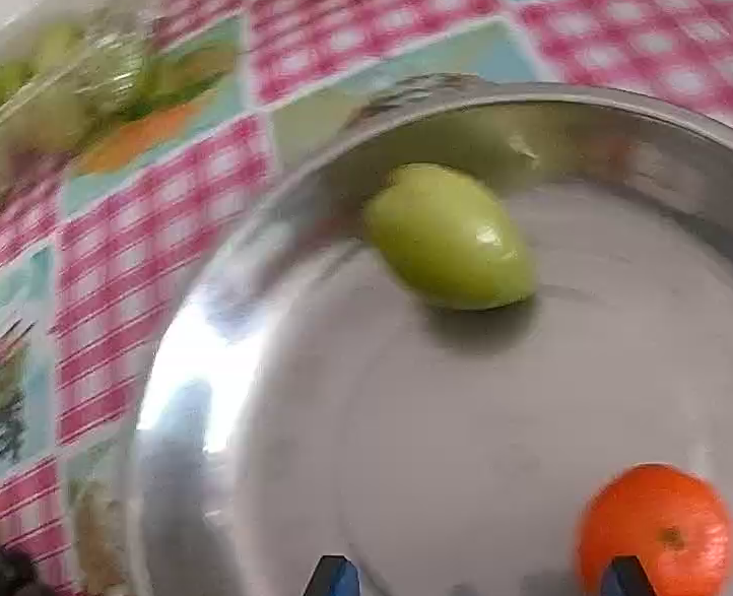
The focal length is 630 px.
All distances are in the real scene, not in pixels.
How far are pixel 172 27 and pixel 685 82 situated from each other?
316 millimetres

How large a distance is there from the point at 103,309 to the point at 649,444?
22.7 cm

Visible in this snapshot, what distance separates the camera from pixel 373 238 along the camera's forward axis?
0.194 metres

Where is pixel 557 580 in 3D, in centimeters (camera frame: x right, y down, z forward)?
(5.1, 7.6, 15.1)

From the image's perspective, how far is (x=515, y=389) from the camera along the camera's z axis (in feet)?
0.598

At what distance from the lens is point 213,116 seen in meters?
0.295

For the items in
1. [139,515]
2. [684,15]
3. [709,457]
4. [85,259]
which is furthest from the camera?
[85,259]

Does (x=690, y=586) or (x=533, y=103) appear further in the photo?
(x=533, y=103)

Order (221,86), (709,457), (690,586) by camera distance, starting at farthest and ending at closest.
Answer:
1. (221,86)
2. (709,457)
3. (690,586)

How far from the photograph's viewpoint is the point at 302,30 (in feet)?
1.016

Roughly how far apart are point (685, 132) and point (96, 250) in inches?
10.02

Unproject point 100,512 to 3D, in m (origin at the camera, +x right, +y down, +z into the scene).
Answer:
(-0.106, 0.077, 0.215)

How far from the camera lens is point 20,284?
0.298 metres

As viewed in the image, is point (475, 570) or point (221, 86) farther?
point (221, 86)

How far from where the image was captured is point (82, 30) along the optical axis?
37.2 centimetres

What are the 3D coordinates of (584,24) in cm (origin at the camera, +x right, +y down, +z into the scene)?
(9.0, -12.6, 24.8)

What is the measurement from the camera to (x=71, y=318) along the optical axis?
0.269 meters

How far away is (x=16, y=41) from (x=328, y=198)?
328mm

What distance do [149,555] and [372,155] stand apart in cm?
14.6

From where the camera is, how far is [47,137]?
12.59 inches

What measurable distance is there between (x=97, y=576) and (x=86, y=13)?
0.357m

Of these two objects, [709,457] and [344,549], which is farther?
[344,549]

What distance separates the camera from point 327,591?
99 mm
